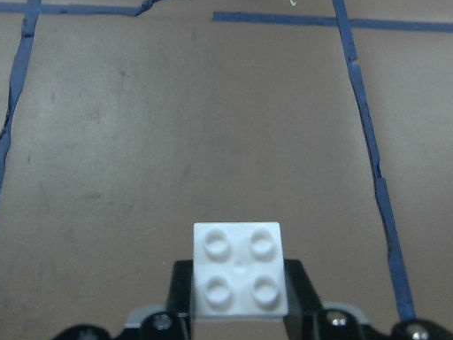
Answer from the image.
From this vantage point, how far off is the block, in centimeters? Roughly is fine. Digits only.
Answer:
14
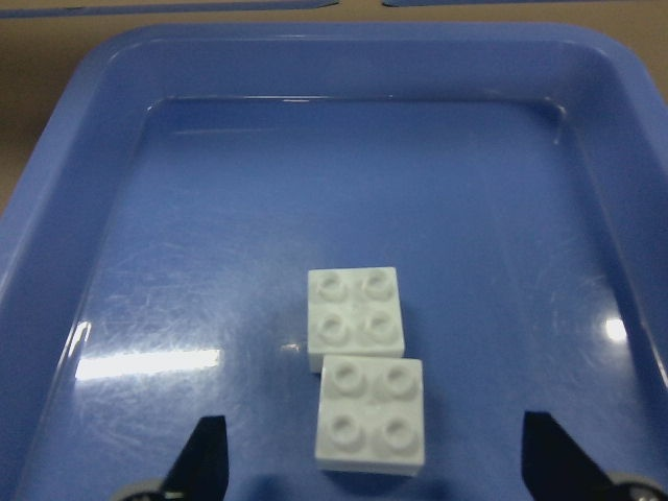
From this vantage point, how far off is the block at column 370, row 411, in centimeters? Roughly is fine. Digits only.
Answer:
15
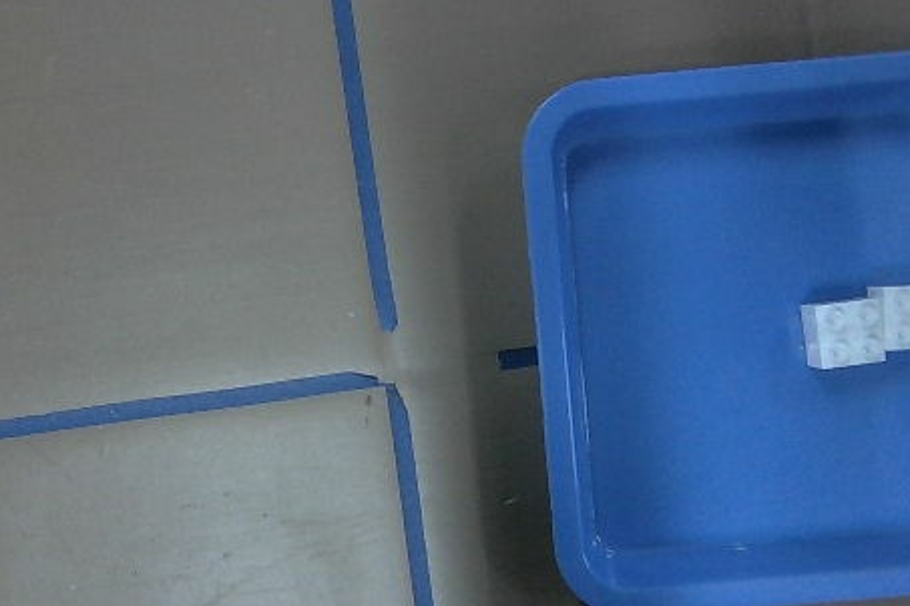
From this vantage point, how far off is the block at column 842, row 330, in centimeters? Roughly is fine. Digits only.
Answer:
46
